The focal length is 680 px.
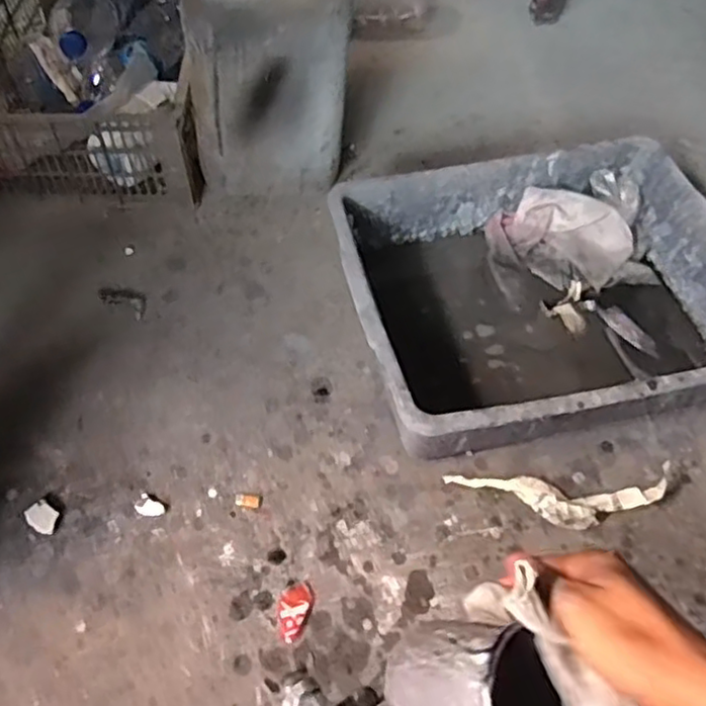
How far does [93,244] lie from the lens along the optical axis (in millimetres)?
839

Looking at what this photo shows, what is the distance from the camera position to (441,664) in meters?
0.385

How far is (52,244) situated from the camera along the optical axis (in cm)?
83.5

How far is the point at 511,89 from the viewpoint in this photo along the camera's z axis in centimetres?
101.5

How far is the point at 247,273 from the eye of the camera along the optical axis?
0.832m

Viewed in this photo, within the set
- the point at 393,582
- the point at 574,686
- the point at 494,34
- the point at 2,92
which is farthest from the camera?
the point at 494,34

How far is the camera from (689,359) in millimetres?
753

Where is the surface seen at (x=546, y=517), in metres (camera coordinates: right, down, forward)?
(0.182, 0.155, 0.676)

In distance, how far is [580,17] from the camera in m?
1.143

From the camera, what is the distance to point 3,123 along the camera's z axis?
76.9cm

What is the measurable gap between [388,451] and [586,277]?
0.301 metres

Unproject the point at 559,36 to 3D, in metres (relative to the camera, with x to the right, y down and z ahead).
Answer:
(0.331, -0.510, 1.102)

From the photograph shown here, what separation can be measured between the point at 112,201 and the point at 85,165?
5.8cm

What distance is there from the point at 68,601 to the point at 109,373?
24.1 centimetres

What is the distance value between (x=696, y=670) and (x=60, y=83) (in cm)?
96.9

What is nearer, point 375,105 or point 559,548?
point 559,548

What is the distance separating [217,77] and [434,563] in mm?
546

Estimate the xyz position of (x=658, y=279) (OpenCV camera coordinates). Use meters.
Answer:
(0.349, -0.086, 0.813)

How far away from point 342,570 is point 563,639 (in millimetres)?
291

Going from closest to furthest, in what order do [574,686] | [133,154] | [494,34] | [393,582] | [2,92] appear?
[574,686] → [393,582] → [133,154] → [2,92] → [494,34]

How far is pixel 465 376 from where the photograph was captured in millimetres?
732

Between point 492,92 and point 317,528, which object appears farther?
point 492,92
